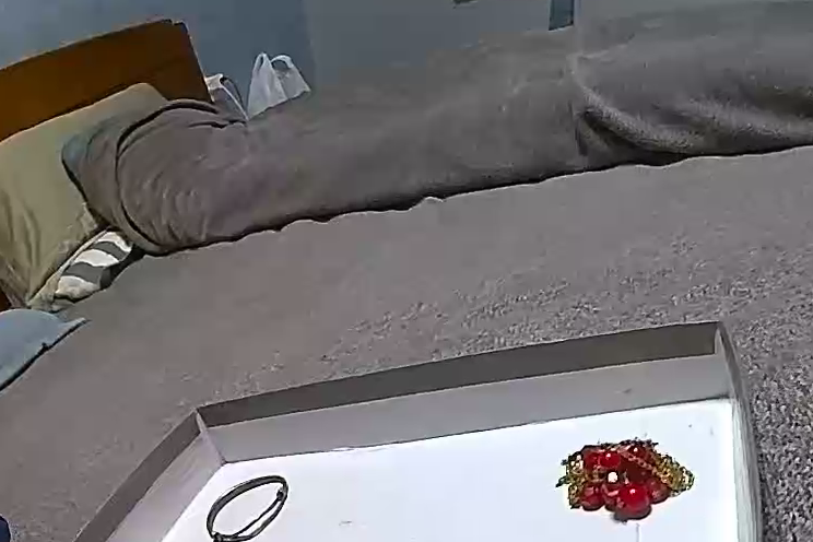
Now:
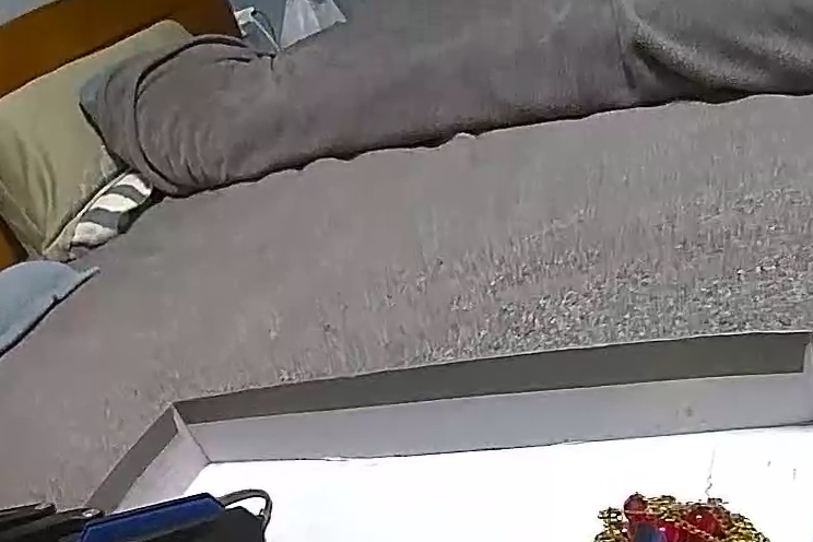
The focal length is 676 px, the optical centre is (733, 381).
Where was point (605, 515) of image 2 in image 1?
[567, 462]
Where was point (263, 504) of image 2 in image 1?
[281, 487]
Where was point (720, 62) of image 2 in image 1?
[661, 129]
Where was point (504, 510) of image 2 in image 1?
[486, 471]
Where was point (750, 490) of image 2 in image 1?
[675, 442]
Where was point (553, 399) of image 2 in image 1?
[524, 386]
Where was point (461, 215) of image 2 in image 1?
[436, 266]
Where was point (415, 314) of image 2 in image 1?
[403, 343]
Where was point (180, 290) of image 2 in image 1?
[175, 335]
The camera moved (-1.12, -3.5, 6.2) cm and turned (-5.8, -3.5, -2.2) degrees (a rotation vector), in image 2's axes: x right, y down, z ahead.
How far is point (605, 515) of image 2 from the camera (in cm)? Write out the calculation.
Match in image 1: (567, 462)
Lens distortion: small
Corrected for the turn = (567, 462) rotated by (5.8, 3.5, 2.2) degrees = (610, 387)
Disparity in y = 387 - 515 = -128 px
Pixels from centre = 387 - 381 = 6 px
Depth = (focal length × move down - pixels from centre × move ahead) / disparity = (676 × (-3.5) - 6 × 6.2) / (-128) = (-2366 - 37.2) / (-128) = -2403.2 / (-128) = 18.8 cm
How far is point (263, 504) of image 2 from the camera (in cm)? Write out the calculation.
Match in image 1: (281, 487)
Lens distortion: too large to triangulate
Depth ≈ 22.1 cm
